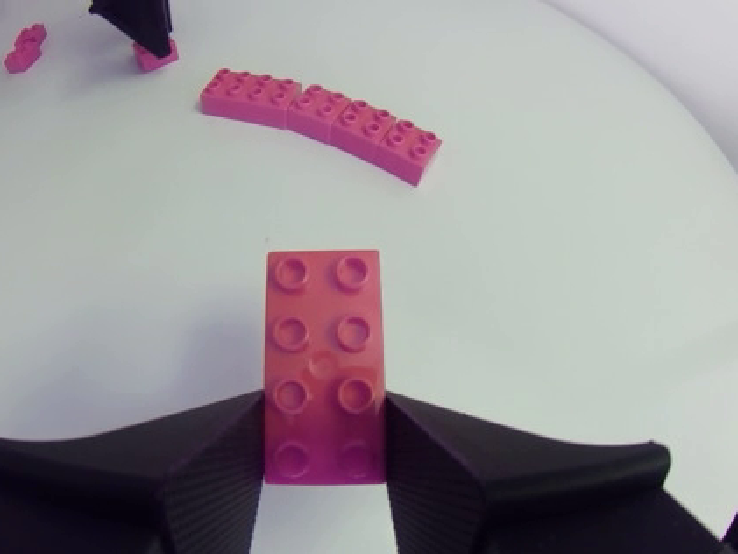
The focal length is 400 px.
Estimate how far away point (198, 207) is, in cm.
22.1
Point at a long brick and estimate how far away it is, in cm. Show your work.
Pixel: (326, 365)
Opposite edges: (324, 251), (324, 484)
Size in pixels = 484 − 251 = 233 px
Real size ≈ 6.6 cm
Depth = focal length × real size / size in pixels = 400 × 6.6 / 233 = 11.3 cm
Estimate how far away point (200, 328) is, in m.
0.193
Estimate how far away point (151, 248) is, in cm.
20.8
